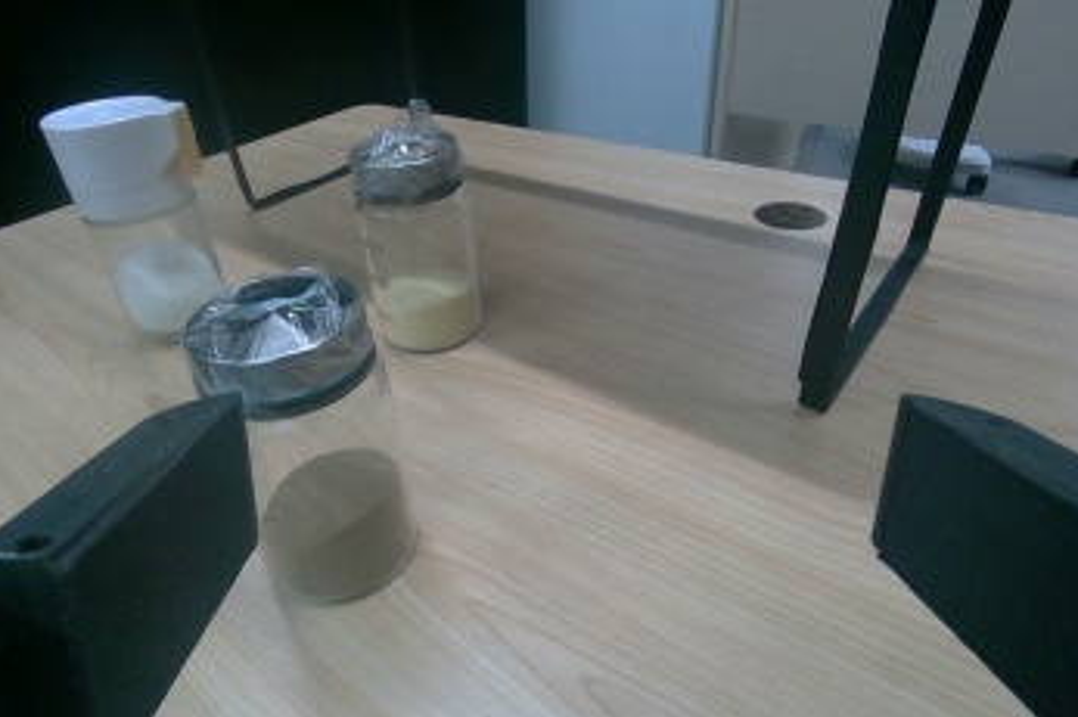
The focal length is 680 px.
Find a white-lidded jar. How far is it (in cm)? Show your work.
Position in the image: (122, 141)
Edges: (90, 234), (193, 190)
Apparent size = √((193 − 90)² + (234 − 190)²) = 112 px
Physical size ≈ 6.2 cm
Depth = focal length × physical size ÷ apparent size = 680 × 6.2 ÷ 112 = 37.6 cm
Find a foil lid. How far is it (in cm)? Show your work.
Position in the image: (405, 162)
Edges: (365, 200), (448, 135)
Apparent size = √((448 − 365)² + (200 − 135)²) = 105 px
Physical size ≈ 5.4 cm
Depth = focal length × physical size ÷ apparent size = 680 × 5.4 ÷ 105 = 35.0 cm
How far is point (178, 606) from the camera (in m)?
0.07
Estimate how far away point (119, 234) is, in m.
0.38
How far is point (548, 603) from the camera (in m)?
0.25
